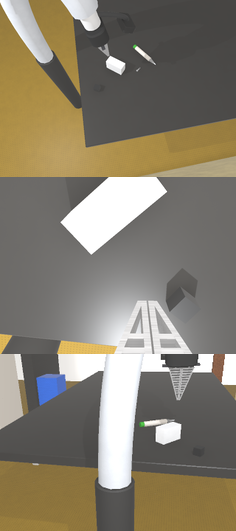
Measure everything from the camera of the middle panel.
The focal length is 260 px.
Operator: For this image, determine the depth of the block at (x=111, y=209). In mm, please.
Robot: 196 millimetres
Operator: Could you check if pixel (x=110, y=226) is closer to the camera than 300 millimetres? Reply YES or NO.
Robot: YES
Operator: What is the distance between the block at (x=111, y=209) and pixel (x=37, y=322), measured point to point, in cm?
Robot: 16.9 centimetres
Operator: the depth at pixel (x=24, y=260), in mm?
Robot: 265 millimetres
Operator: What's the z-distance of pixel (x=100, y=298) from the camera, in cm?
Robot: 28.1 centimetres
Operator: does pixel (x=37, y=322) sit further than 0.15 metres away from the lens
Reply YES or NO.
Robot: YES
